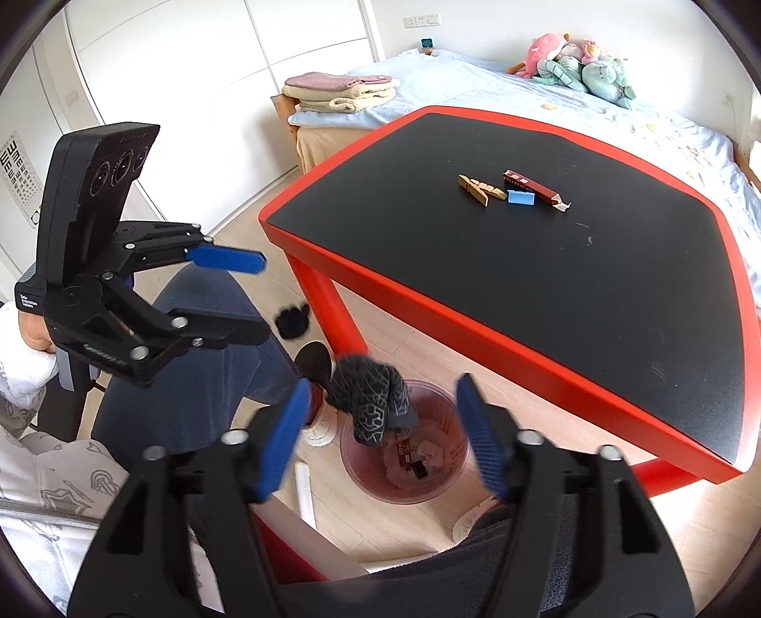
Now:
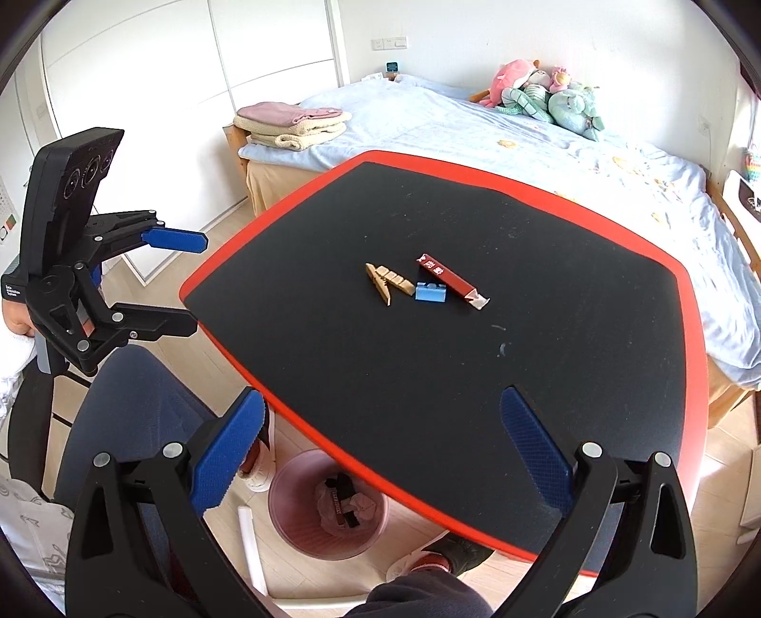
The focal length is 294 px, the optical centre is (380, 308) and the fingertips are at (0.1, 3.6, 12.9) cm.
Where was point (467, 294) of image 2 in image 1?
[552, 197]
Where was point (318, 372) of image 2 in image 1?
[430, 258]
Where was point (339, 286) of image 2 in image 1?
[434, 195]
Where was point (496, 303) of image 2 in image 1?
[575, 208]
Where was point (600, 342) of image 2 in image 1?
[665, 247]
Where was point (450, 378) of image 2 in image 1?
[553, 260]
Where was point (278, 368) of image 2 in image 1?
[387, 258]
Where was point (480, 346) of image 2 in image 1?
[569, 238]
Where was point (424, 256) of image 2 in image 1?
[508, 171]
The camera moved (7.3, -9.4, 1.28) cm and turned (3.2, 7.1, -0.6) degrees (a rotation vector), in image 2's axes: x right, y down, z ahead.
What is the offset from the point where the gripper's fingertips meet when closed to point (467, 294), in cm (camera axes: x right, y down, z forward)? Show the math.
In image 1: (552, 197)
Lens distortion: too large to triangulate
Estimated depth ≈ 29.4 cm
Right of the camera ≈ 9.0 cm
Down from the camera ≈ -1.4 cm
From the fingertips = (right, down, depth) − fingertips = (9.0, -1.4, 29.4) − (0.1, 3.6, 12.9) = (8.9, -5.0, 16.5) cm
Between the fingers? no
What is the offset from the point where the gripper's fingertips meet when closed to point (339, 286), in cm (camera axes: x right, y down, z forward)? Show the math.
In image 1: (434, 195)
Lens distortion: too large to triangulate
Estimated depth ≈ 33.7 cm
Right of the camera = (x − centre x) × depth ÷ focal length = (339 − 380) × 33.7 ÷ 294 = -4.7 cm
Down from the camera = (y − centre y) × depth ÷ focal length = (286 − 308) × 33.7 ÷ 294 = -2.5 cm
From the fingertips = (right, down, depth) − fingertips = (-4.7, -2.5, 33.7) − (0.1, 3.6, 12.9) = (-4.8, -6.1, 20.8) cm
Between the fingers? no
